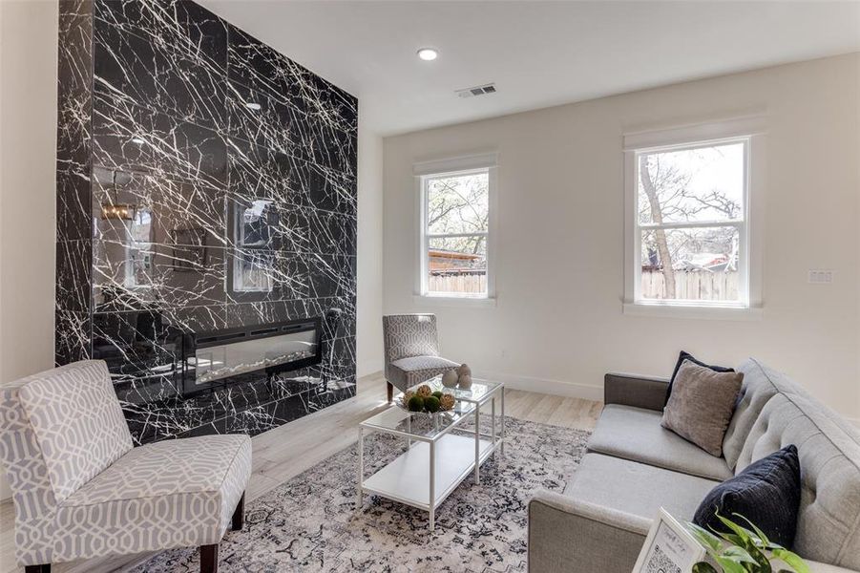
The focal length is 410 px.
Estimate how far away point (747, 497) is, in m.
1.04
